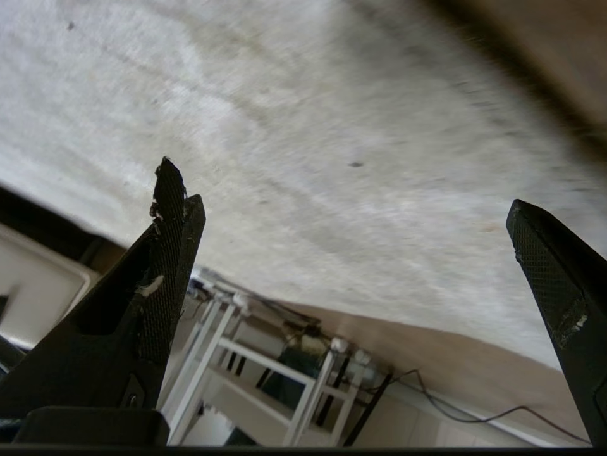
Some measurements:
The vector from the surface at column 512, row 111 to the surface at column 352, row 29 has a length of 60 mm.
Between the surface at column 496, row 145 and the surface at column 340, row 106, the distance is 64 mm.
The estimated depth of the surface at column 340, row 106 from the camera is 173 mm.
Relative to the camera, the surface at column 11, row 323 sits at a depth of 1461 mm.
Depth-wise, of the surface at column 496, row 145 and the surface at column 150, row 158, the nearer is the surface at column 496, row 145.
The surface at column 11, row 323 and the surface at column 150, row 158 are 1460 mm apart.
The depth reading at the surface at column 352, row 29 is 136 mm.
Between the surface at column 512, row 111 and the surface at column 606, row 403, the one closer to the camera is the surface at column 606, row 403.
